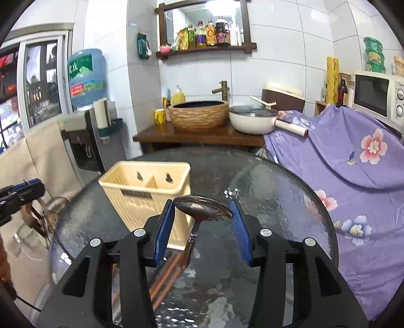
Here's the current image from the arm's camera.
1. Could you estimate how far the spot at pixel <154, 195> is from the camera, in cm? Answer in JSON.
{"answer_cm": 19.8}
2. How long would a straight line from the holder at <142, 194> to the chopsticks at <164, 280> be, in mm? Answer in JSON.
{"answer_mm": 161}
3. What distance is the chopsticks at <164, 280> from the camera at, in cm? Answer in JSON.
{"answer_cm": 20.7}
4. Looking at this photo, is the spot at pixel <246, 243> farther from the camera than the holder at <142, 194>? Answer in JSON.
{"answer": false}
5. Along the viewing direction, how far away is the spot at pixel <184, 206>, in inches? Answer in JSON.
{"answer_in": 4.5}
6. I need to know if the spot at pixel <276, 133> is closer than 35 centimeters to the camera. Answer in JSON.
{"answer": false}
